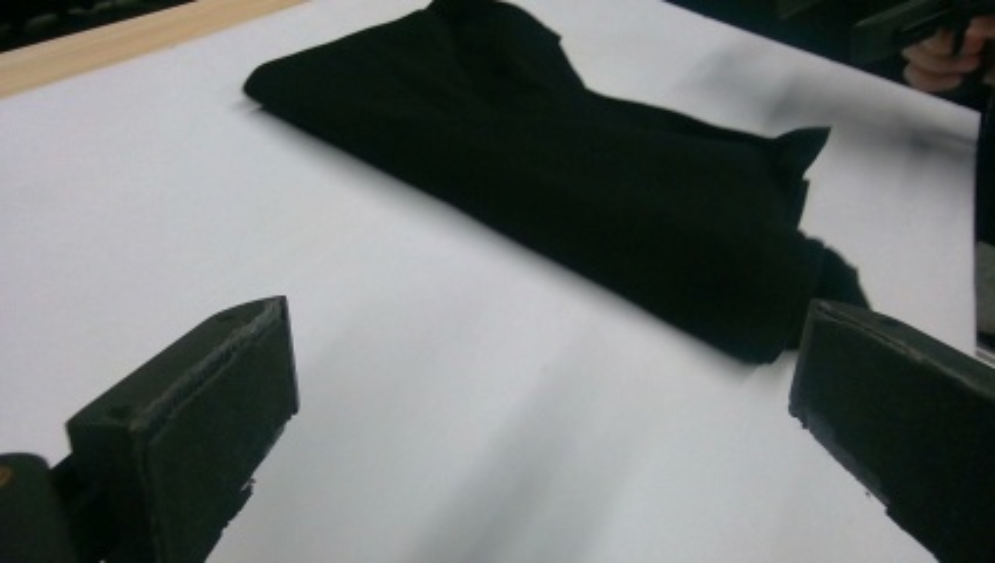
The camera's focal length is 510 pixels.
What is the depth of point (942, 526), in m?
0.067
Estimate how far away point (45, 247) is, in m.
0.223
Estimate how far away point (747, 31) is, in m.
0.501
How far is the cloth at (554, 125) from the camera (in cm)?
30.7
